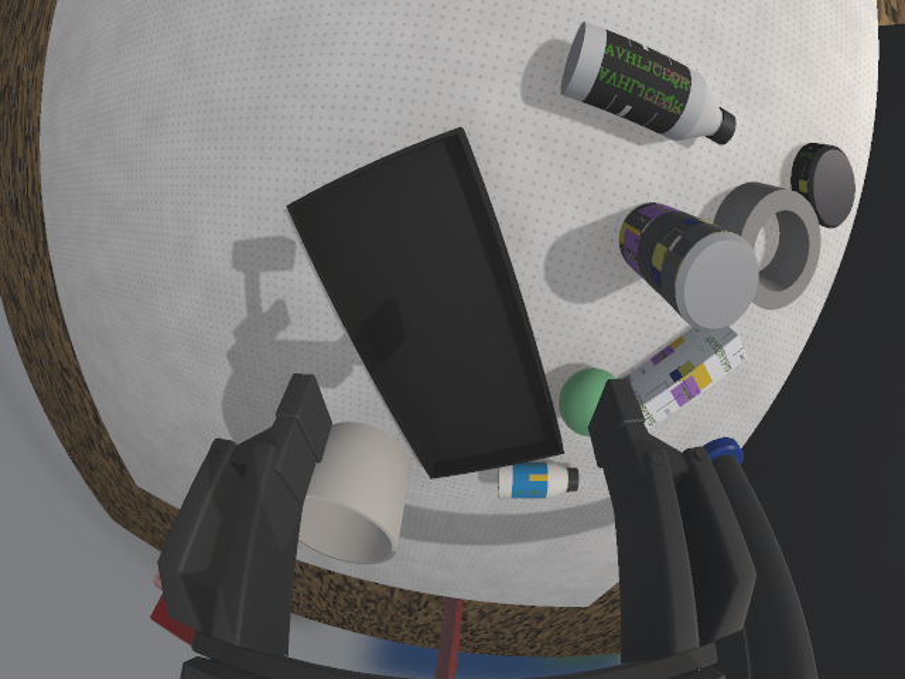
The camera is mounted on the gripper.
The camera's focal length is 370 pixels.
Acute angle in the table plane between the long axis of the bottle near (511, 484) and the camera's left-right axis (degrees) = 2
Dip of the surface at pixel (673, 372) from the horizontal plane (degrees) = 89
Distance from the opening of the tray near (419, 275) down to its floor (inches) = 0.9
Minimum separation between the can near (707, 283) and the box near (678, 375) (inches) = 2.9
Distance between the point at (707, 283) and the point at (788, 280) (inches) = 7.1
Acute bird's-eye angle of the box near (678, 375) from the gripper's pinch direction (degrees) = 44
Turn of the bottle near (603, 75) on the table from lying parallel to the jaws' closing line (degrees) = 13
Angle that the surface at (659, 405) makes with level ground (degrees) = 1
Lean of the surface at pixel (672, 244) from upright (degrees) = 0
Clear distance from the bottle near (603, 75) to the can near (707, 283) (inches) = 2.1
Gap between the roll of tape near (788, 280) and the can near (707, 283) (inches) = 1.3
